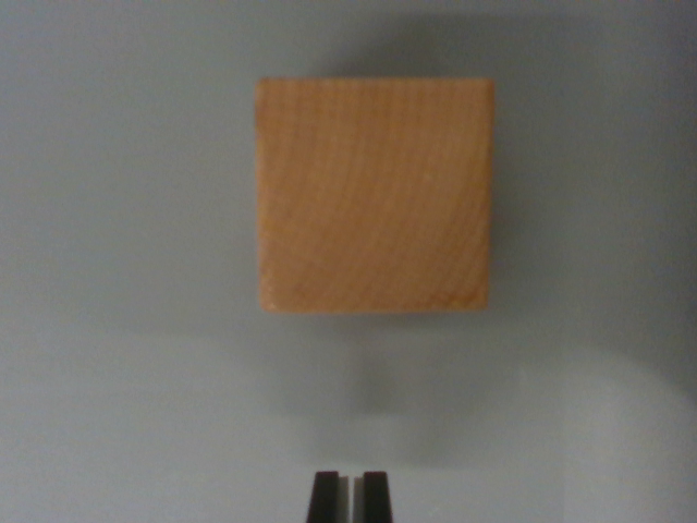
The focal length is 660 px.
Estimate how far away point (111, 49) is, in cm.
16.1
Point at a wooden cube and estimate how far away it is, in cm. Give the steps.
Location: (374, 166)
Edge pixels: (374, 78), (374, 311)
Size in pixels = 311 - 78 = 233 px
True size ≈ 4.2 cm
Distance from the camera = focal length × true size / size in pixels = 660 × 4.2 / 233 = 11.9 cm
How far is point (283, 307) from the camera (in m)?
0.125
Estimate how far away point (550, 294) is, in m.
0.170
